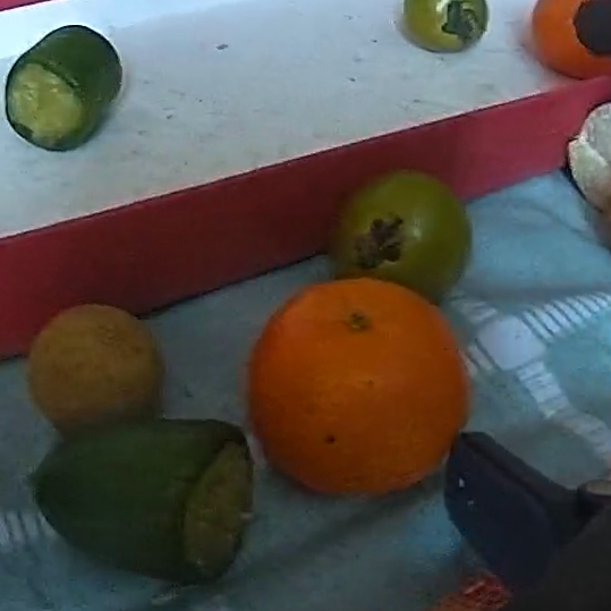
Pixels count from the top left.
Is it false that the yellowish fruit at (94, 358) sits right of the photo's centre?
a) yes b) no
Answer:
a
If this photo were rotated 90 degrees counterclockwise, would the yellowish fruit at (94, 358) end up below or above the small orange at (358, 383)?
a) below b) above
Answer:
a
